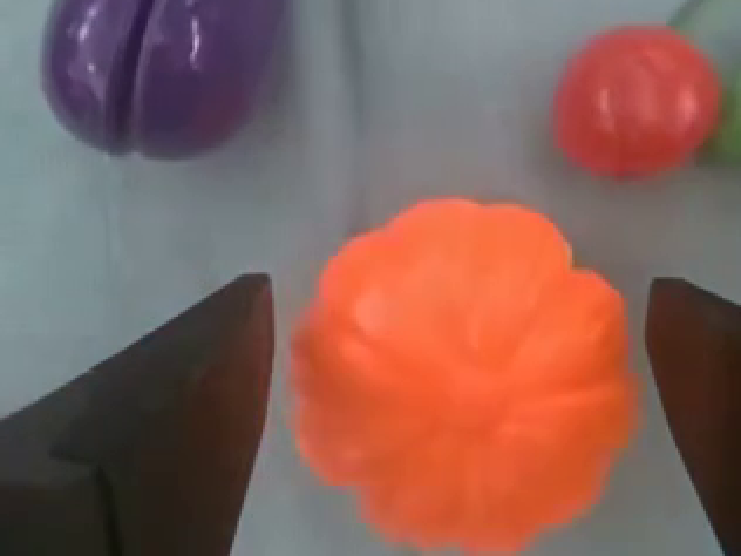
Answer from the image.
Which side of the orange toy fruit at 460,369, right or left, should a spoon go if it must sit between the orange toy fruit at 460,369 and the small red fruit at 638,102 in the picture? -> Right.
Reading the image line by line, starting at the top like a page of text, which of the small red fruit at 638,102 or the orange toy fruit at 460,369 comes later? -> The orange toy fruit.
Which way could the orange toy fruit at 460,369 slide in the image and risk hitting the small red fruit at 638,102, left or right? -> Right.
